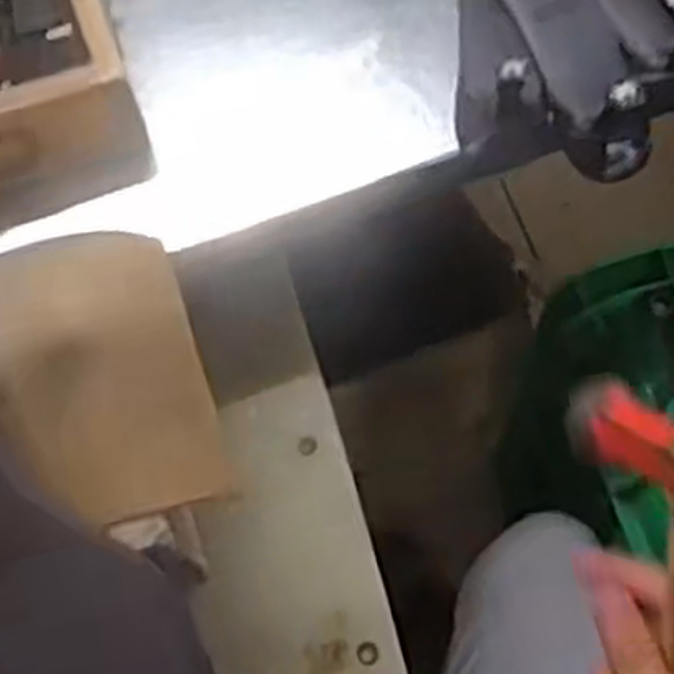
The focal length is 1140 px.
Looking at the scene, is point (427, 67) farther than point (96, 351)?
Yes

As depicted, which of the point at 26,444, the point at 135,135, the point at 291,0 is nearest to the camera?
the point at 26,444

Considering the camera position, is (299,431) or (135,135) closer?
(135,135)

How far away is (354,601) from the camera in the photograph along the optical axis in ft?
2.128

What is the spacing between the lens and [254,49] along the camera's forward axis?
646 mm

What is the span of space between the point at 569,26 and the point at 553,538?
0.357m

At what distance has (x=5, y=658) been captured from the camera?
19.64 inches

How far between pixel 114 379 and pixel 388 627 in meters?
0.222

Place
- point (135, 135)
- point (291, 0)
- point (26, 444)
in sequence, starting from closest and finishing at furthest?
point (26, 444) < point (135, 135) < point (291, 0)

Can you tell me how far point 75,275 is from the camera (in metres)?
0.576

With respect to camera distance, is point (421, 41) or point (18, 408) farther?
point (421, 41)

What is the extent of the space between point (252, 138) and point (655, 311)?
33.1 cm

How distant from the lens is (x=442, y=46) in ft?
2.064

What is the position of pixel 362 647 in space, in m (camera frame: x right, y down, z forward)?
(0.015, 0.175, 0.638)

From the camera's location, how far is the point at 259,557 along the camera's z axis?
0.652 meters

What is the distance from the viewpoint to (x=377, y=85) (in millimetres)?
632

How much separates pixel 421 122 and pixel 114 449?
0.796 feet

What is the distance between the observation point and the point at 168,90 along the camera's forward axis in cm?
64.1

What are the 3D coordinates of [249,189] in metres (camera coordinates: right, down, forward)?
(-0.047, -0.080, 0.621)

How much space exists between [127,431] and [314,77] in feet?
0.763

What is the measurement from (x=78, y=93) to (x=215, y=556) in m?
0.263

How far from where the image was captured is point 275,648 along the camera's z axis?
63.2 centimetres

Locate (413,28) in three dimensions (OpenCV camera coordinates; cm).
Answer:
(4.2, -17.1, 63.7)
